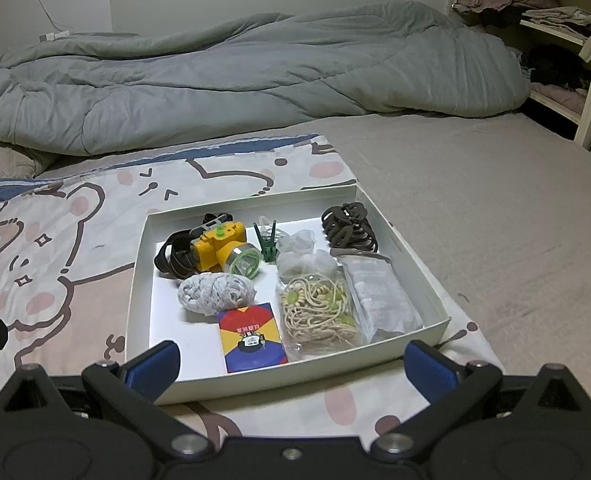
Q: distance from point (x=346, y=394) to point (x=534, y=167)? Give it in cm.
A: Approx. 77.9 cm.
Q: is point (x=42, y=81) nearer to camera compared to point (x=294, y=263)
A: No.
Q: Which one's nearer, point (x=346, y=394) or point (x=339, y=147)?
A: Point (x=346, y=394).
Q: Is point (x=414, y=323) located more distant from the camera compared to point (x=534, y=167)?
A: No.
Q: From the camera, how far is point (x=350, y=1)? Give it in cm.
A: Approx. 113.7 cm.
